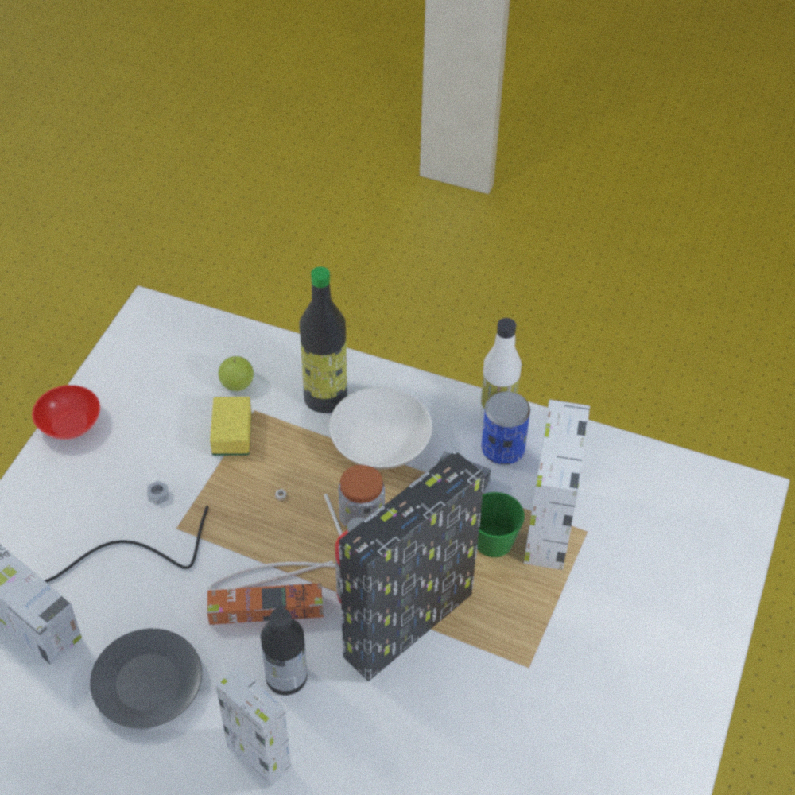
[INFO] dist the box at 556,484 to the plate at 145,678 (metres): 0.67
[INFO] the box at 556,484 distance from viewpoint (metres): 2.00
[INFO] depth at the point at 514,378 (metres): 2.24
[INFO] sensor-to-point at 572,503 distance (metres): 2.02
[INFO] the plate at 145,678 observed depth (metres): 2.02
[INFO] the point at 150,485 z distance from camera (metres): 2.23
